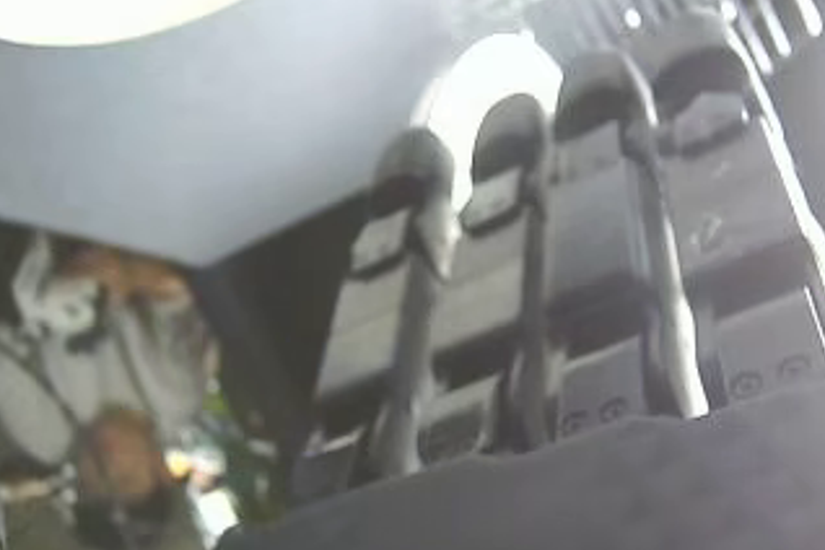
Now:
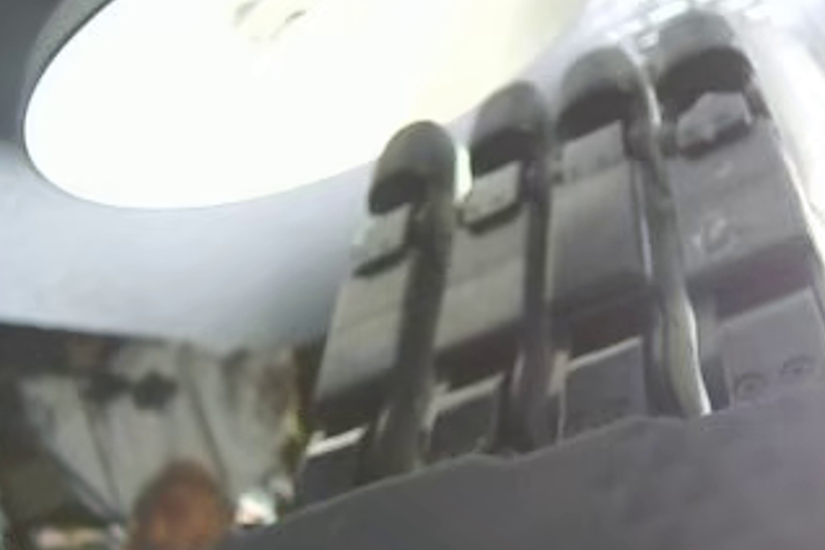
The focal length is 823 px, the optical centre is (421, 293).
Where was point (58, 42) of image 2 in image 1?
out of view
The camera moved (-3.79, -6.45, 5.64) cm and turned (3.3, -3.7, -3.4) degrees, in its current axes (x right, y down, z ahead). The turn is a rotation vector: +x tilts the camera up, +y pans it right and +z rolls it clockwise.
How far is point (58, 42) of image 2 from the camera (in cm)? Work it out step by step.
Same point in image 1: out of view, so can't triangulate
Estimated depth: about 18.8 cm
